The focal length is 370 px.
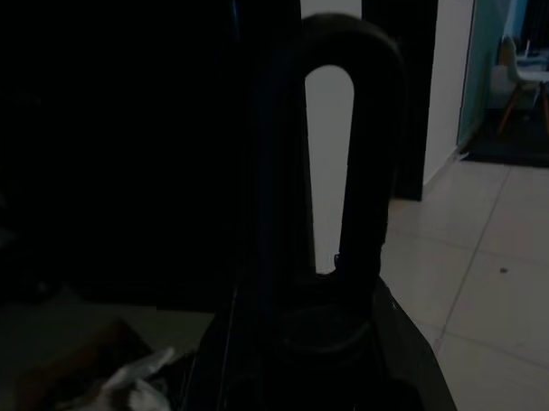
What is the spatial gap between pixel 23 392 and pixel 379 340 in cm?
117.2

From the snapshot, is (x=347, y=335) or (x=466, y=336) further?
(x=466, y=336)

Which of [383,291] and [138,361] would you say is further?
[138,361]

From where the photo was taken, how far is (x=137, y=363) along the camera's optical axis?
88.2 cm

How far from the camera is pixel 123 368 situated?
884 mm

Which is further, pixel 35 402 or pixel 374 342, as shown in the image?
pixel 35 402

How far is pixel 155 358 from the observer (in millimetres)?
870

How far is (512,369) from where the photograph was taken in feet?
3.102

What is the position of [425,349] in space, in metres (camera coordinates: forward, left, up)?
(0.070, -0.029, -0.027)

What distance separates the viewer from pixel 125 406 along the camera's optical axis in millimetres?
773

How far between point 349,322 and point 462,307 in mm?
1269

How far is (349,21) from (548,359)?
1.221 meters

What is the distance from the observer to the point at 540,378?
3.020ft

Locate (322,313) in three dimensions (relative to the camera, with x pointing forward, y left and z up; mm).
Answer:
(71, -9, -21)

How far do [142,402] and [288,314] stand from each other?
0.846 metres

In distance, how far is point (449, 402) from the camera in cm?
6.1

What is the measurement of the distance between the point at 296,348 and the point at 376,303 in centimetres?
2.0

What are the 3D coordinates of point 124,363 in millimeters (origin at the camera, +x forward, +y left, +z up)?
(944, 389, -409)

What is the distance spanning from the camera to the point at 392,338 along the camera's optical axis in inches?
2.72
